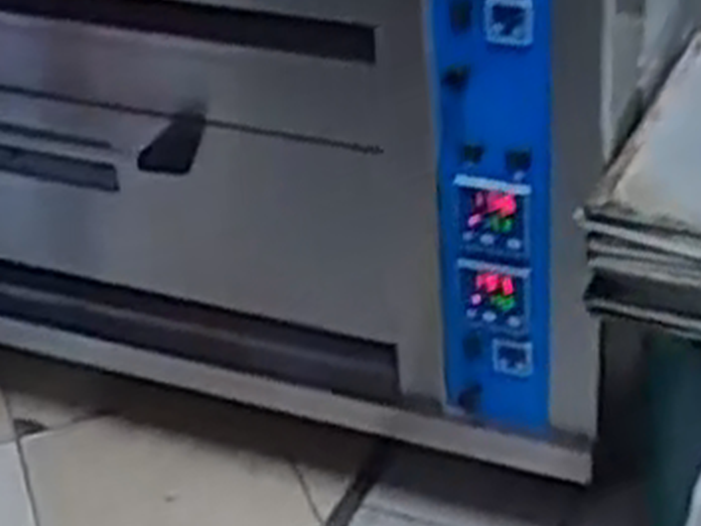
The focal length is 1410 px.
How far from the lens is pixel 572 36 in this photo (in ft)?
5.250

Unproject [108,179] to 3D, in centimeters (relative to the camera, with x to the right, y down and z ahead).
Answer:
(-34.9, -12.0, 205.1)

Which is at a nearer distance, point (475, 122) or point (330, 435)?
point (475, 122)

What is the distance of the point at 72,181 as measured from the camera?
6.885 feet

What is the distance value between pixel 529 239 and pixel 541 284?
76 millimetres

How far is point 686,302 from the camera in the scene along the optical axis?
1.525m

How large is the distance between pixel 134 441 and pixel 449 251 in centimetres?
76.4

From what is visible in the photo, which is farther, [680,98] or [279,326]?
[279,326]

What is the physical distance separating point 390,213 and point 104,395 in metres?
0.662

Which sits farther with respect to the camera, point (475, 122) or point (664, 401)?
point (664, 401)

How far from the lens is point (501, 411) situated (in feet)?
6.227

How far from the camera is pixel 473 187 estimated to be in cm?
171.4

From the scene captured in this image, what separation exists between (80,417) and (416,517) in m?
0.627

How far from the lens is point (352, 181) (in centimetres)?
186.0

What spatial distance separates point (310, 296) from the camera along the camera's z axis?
1.988 m

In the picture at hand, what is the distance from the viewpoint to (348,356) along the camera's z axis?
6.573 feet

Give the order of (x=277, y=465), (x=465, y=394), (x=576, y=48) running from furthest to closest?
(x=277, y=465)
(x=465, y=394)
(x=576, y=48)

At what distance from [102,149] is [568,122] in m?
0.708

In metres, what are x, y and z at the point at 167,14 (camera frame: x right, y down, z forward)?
(-0.230, -0.313, 1.801)

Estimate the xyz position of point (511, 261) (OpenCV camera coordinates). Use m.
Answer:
(0.200, -0.002, 1.751)

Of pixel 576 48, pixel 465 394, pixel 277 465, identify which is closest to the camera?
pixel 576 48

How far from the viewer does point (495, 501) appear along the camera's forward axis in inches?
80.80

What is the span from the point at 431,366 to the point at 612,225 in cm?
48.9
